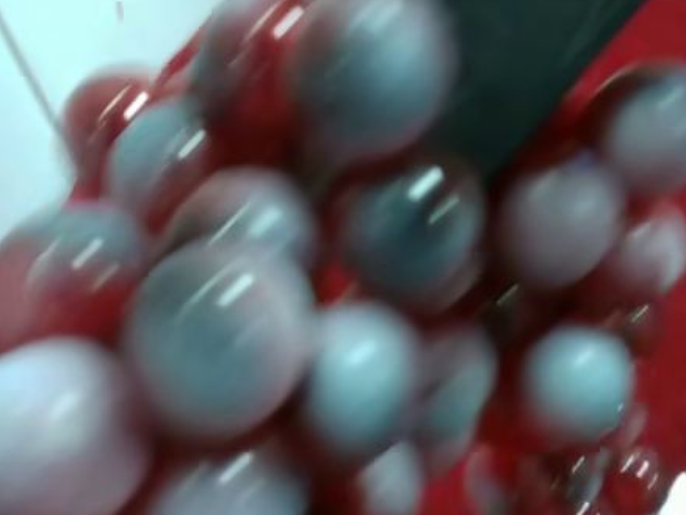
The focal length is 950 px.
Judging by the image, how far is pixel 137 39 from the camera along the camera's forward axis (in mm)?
558

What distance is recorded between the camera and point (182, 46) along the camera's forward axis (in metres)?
0.595

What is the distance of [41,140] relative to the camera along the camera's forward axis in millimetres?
517

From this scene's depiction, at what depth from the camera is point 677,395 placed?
41.0cm

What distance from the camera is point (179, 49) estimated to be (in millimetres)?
593

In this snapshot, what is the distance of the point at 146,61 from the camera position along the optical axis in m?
0.571

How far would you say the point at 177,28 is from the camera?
0.586 metres

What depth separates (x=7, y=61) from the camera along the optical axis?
48.0 centimetres

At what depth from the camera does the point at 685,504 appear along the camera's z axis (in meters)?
0.326
